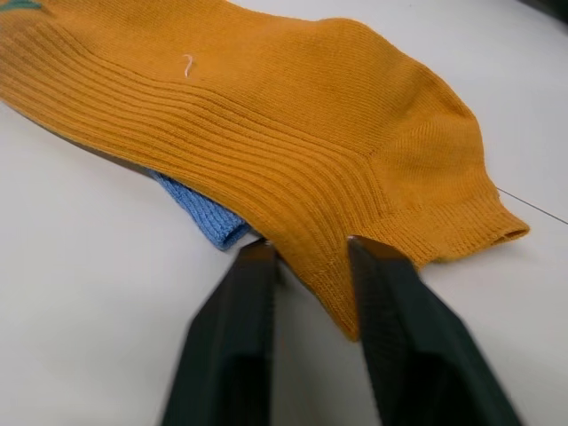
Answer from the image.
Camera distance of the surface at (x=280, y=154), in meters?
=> 0.107 m or so.
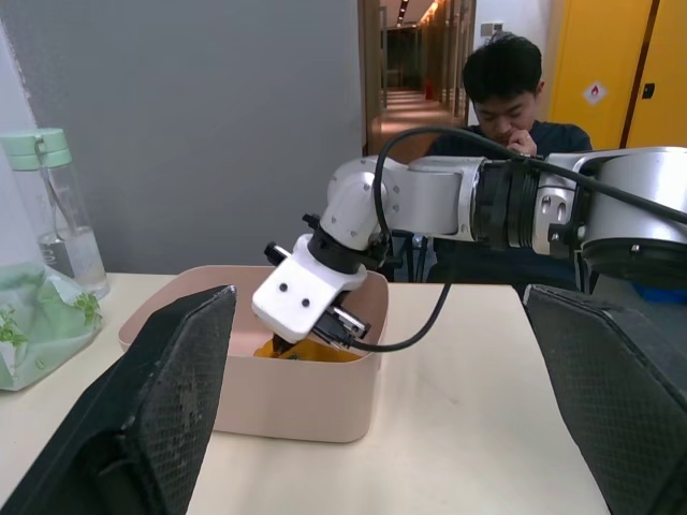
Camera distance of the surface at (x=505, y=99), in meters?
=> 0.904 m or so.
